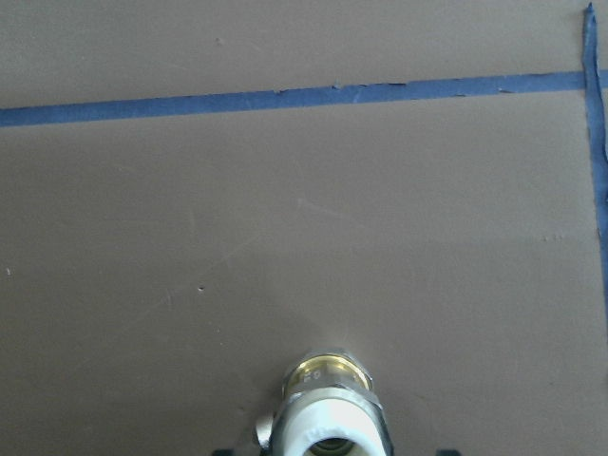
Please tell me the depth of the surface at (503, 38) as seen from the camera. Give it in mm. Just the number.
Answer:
234
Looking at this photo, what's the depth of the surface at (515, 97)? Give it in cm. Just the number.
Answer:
23.3
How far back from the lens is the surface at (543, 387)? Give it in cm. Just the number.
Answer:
22.7
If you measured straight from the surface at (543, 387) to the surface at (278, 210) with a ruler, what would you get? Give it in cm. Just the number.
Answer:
16.5
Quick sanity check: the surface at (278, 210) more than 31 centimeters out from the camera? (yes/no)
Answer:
no
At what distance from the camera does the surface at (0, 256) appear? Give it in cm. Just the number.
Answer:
23.0
